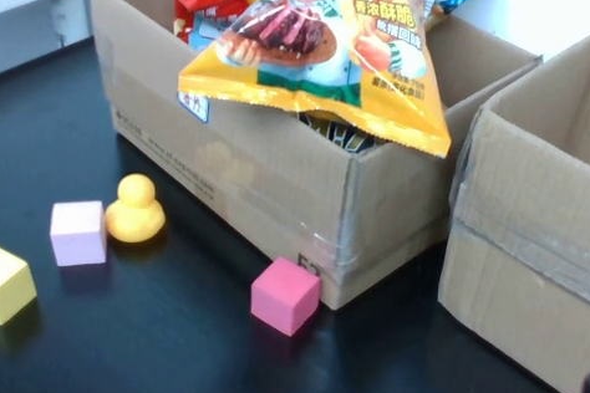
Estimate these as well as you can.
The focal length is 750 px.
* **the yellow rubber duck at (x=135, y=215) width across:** 0.044 m
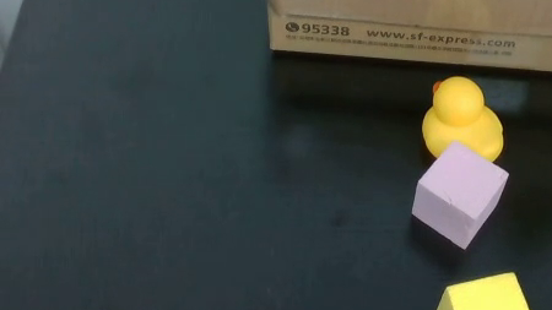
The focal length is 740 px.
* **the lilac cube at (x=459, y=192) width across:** 0.040 m
